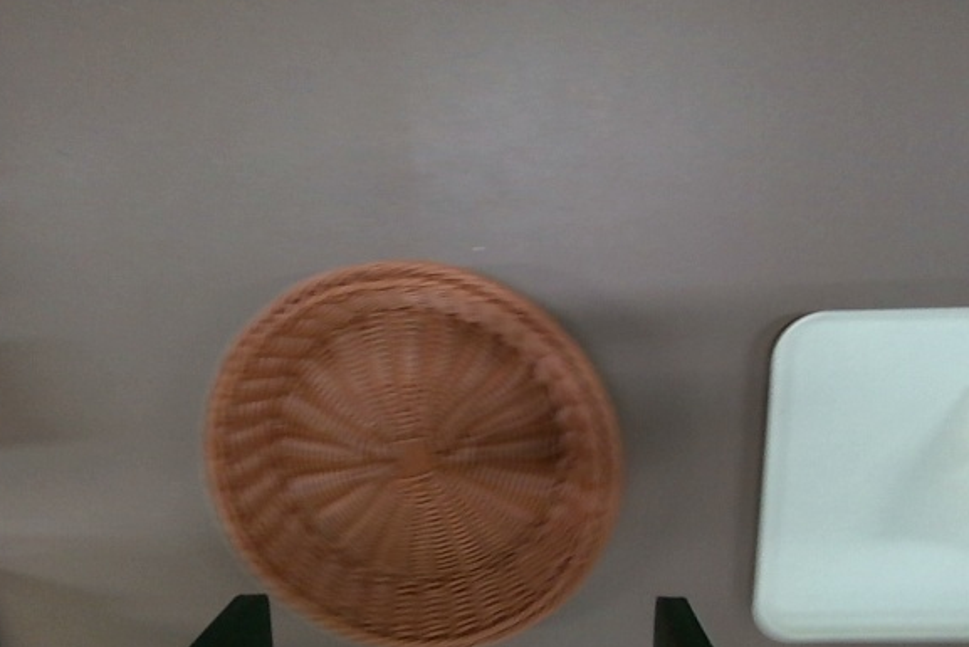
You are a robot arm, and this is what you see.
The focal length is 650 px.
Can you see if the tray seen at (847, 489) is left of the fingertips?
A) Yes B) No
B

I need to line up with the basket seen at (413, 457). How far sideways?
A) right by 2.5 inches B) left by 2.5 inches
B

In the direction the gripper is pointing, how far off is the basket seen at (413, 457)?
A) 6.0 inches B) 13.0 inches
B

Along the approach direction, how far must the gripper still advance to reach the tray seen at (847, 489)?
A) 8.2 inches B) 19.7 inches C) 12.8 inches D) 5.3 inches
C

